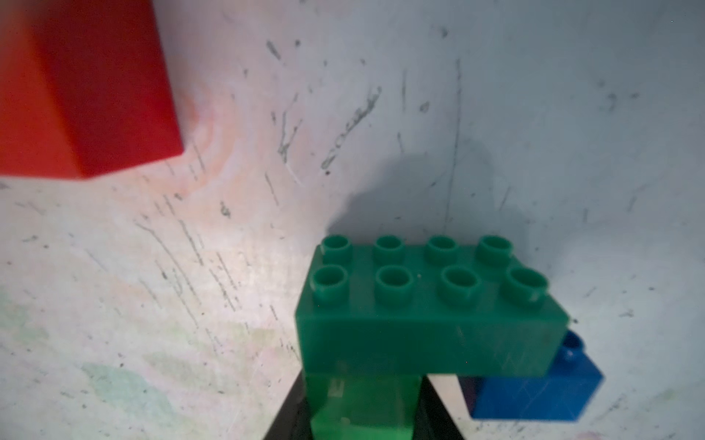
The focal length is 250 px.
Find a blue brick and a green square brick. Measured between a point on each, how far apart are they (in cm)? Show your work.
Blue brick: pixel (554, 396), depth ≈ 7.5 cm
Green square brick: pixel (441, 306), depth ≈ 6.1 cm
Gap in the image plane ≈ 5.0 cm
Depth gap = 7.5 - 6.1 = 1.4 cm
Straight-line distance = √(gap in the image plane² + depth gap²) = √(5.0² + 1.4²) = 5.2 cm
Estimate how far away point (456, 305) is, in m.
0.060
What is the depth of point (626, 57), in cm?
6.9
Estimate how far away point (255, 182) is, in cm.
8.3
